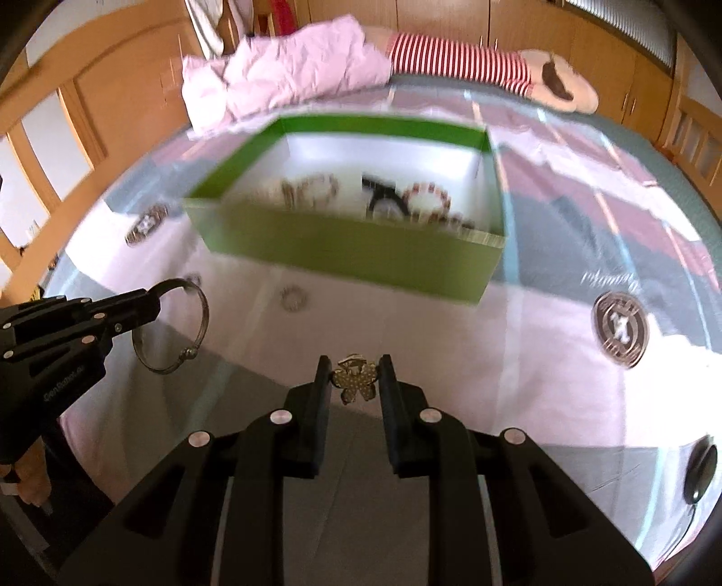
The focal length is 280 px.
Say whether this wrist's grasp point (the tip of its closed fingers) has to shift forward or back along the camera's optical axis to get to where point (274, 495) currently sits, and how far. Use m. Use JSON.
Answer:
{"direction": "back", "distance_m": 0.081}

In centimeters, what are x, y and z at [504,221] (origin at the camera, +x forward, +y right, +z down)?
(16.3, 9.9, -4.8)

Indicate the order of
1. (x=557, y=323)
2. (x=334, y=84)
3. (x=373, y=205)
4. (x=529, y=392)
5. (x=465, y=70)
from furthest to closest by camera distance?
(x=465, y=70), (x=334, y=84), (x=373, y=205), (x=557, y=323), (x=529, y=392)

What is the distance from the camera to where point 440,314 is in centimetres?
21.0

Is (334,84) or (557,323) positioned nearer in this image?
(557,323)

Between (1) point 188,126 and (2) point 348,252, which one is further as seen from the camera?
(1) point 188,126

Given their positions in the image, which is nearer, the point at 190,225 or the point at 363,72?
the point at 190,225

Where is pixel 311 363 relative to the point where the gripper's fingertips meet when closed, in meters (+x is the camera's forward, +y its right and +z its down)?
(0.067, -0.034, 0.014)

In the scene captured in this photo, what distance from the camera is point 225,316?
22.4 cm

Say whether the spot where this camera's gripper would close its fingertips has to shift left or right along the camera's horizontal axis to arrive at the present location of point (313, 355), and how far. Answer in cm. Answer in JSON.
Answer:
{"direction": "left", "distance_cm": 3.2}

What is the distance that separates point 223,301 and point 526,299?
271 millimetres

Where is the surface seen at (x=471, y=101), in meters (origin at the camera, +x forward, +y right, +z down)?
(0.516, 0.282, -0.469)

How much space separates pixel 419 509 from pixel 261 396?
135mm

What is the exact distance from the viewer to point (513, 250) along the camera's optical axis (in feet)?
0.792

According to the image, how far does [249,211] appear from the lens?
19.8 centimetres

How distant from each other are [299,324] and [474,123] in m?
0.499

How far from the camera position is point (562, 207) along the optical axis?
0.265 meters

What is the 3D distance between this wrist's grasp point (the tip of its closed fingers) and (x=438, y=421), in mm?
59

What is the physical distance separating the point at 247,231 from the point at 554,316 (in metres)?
0.278

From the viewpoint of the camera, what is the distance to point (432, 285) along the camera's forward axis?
0.207 metres

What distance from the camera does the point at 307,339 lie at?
0.680 feet

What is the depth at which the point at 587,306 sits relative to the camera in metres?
0.198

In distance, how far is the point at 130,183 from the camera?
418mm

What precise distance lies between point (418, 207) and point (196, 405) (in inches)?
11.13

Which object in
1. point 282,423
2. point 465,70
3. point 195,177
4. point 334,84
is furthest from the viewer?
point 465,70

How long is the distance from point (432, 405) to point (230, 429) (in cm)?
14.4

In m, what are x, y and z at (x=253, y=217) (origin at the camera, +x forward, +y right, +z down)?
(0.203, -0.081, -0.060)
